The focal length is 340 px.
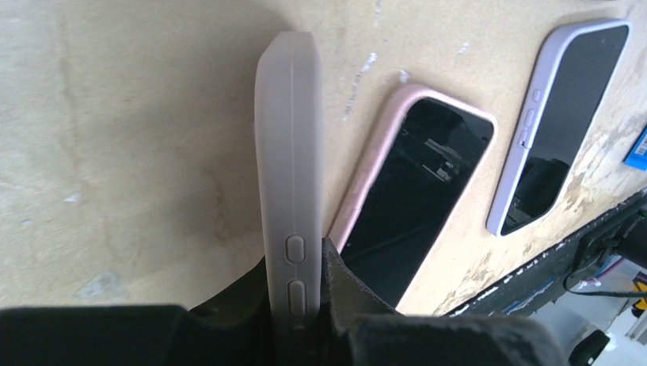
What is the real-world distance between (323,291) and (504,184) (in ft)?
0.637

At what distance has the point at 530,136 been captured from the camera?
0.684ft

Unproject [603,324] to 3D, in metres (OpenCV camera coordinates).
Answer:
(0.611, 0.309, 0.729)

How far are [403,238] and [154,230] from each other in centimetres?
13.4

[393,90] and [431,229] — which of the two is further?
[431,229]

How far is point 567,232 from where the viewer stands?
0.373 meters

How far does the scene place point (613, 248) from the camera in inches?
17.20

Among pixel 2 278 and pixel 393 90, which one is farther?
pixel 393 90

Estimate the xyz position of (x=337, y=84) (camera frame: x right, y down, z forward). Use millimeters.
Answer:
(6, -40, 138)

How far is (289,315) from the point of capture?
0.079 meters

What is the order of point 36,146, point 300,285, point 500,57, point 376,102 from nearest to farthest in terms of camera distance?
point 300,285 → point 36,146 → point 376,102 → point 500,57

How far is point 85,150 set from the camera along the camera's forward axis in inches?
4.13

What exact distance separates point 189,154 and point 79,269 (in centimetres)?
5.8

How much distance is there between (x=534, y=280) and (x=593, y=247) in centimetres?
10.4

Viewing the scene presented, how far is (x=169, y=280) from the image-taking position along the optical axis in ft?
0.468

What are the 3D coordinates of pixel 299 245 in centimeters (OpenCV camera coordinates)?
(-0.5, 1.3, 7.2)

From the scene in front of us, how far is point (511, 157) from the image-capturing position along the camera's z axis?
0.224 m

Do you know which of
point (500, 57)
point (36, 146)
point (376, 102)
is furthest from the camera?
point (500, 57)

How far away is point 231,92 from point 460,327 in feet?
0.352

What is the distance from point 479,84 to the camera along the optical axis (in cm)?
18.1

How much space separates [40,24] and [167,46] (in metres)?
0.030

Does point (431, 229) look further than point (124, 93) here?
Yes

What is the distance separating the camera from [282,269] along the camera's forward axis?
2.91 inches
